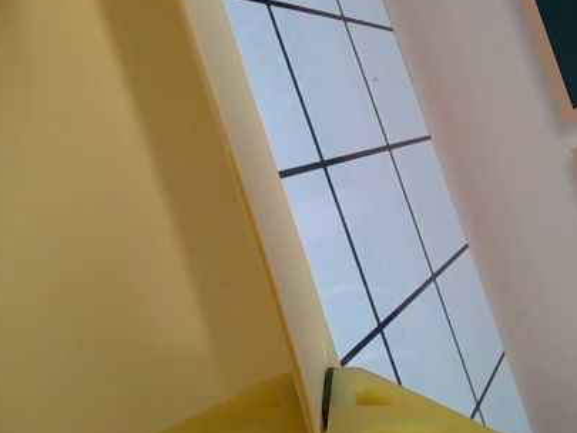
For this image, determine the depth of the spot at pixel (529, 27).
464 mm
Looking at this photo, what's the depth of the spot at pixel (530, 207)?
490 mm
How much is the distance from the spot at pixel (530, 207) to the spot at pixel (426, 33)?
183 mm
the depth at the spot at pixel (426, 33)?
505 mm
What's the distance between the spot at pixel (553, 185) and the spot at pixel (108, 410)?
454 mm
